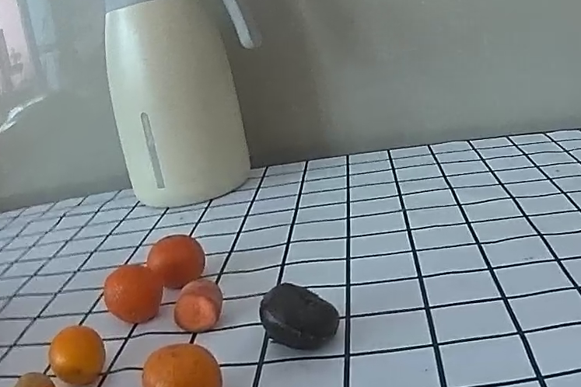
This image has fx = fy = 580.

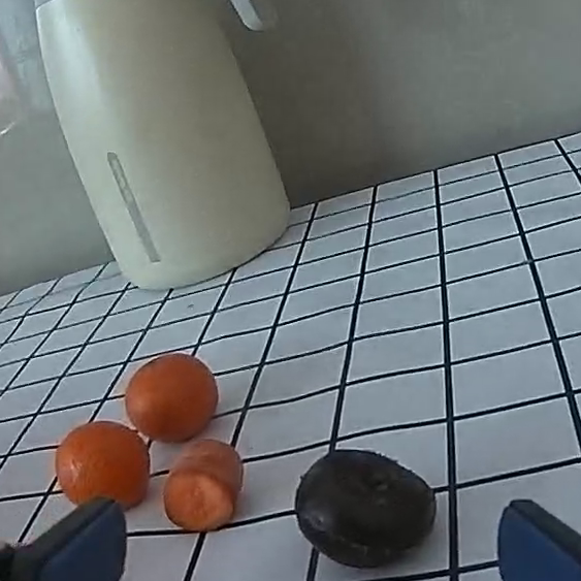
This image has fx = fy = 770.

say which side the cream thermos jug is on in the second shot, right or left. left
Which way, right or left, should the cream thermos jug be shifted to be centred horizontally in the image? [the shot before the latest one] right
